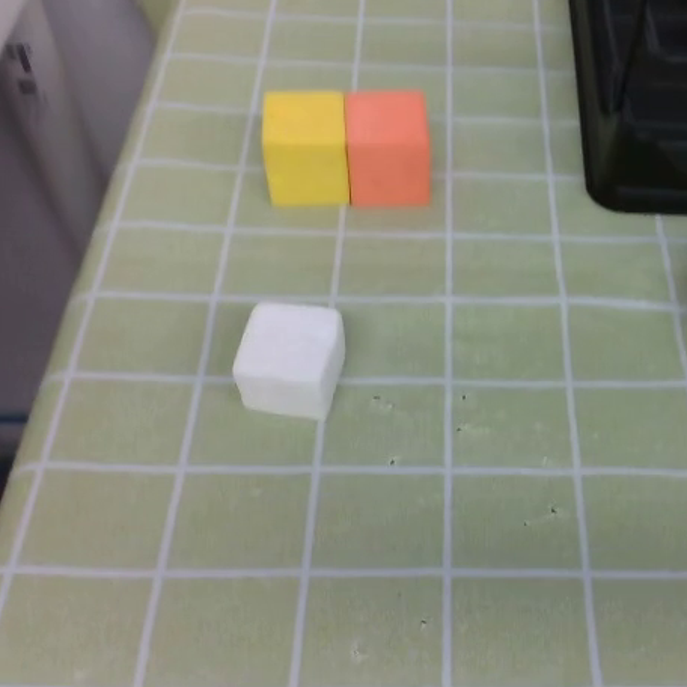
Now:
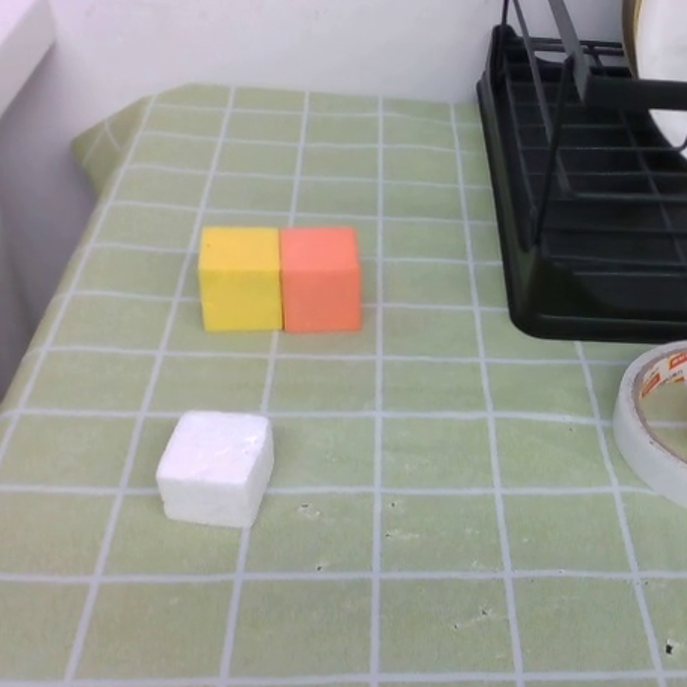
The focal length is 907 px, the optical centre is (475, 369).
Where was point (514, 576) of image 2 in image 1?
[583, 473]
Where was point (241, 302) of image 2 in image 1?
[307, 176]
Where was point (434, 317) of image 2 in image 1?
[506, 187]
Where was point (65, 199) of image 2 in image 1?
[123, 36]
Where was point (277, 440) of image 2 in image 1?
[348, 328]
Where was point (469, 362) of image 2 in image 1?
[542, 240]
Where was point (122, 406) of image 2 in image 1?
[195, 288]
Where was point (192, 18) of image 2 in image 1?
out of view
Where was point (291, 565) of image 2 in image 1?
[365, 458]
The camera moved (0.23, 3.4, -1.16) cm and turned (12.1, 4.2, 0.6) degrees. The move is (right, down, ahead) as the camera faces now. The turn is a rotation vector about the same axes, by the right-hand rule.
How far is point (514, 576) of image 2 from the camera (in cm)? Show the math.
Match in image 1: (583, 473)
Lens distortion: small
Corrected for the turn = (583, 473) rotated by (-12.1, -4.2, -0.6) degrees = (522, 673)
Disparity in y = 673 - 576 = 97 px
Pixels from centre = 673 - 369 = 304 px
Depth = (focal length * move down - pixels from centre * move ahead) / disparity = (907 * 3.4 - 304 * (-1.16)) / 97 = (3083.8 - (-352.64)) / 97 = 3436.44 / 97 = 35.4 cm
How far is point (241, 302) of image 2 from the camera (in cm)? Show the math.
Match in image 1: (307, 176)
Lens distortion: small
Corrected for the turn = (307, 176) rotated by (-12.1, -4.2, -0.6) degrees = (240, 371)
Disparity in y = 371 - 302 = 69 px
Pixels from centre = 371 - 369 = 2 px
Depth = (focal length * move down - pixels from centre * move ahead) / disparity = (907 * 3.4 - 2 * (-1.16)) / 69 = (3083.8 - (-2.32)) / 69 = 3086.12 / 69 = 44.7 cm
